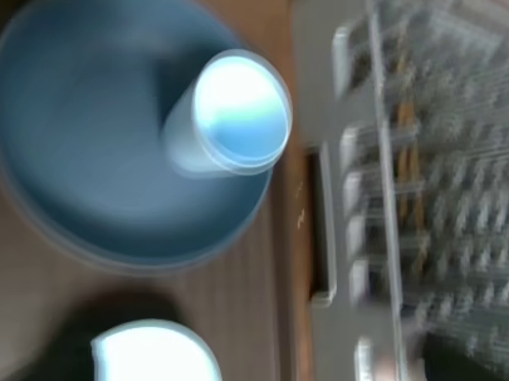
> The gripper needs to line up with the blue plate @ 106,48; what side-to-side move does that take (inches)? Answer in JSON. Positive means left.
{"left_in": 4.4}
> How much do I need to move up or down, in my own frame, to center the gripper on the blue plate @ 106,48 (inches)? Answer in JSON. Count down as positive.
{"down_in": -1.7}
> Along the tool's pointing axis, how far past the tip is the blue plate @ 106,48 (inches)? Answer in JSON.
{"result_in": 10.0}
